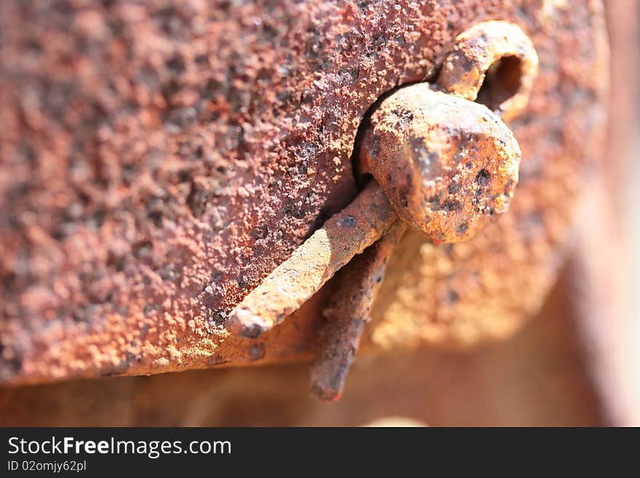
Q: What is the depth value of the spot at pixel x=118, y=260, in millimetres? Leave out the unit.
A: 76
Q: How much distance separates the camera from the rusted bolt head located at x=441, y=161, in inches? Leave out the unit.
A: 3.2
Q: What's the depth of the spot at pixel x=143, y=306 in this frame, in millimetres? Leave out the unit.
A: 78
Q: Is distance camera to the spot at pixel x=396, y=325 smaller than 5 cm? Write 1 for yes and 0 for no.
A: 0
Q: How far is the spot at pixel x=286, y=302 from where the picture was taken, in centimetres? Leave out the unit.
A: 7.9
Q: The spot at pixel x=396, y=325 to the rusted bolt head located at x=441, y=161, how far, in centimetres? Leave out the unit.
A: 2.5
